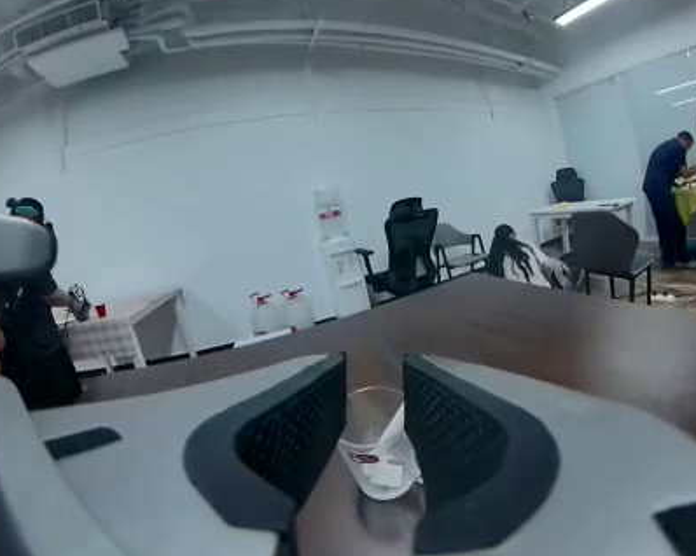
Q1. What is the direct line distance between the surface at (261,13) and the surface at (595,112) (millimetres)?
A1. 4804 millimetres.

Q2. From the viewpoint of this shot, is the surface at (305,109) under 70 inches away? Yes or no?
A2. No.

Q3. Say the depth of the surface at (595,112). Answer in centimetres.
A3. 250.4 centimetres.

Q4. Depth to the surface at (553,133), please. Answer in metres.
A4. 3.375 metres.

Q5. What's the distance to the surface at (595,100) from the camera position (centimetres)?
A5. 240.7 centimetres.

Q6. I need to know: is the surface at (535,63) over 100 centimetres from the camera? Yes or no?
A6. Yes.

